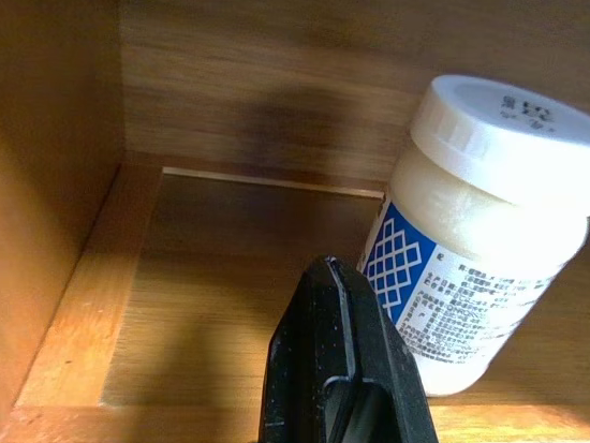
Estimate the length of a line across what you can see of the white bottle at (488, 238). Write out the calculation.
Real size ~ 5.9 cm
Opposite edges: (393, 171), (549, 282)
Size in pixels = sqrt((549 - 393)**2 + (282 - 171)**2) = 191 px
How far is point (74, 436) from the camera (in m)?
0.12
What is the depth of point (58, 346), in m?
0.14
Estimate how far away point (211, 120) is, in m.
0.26
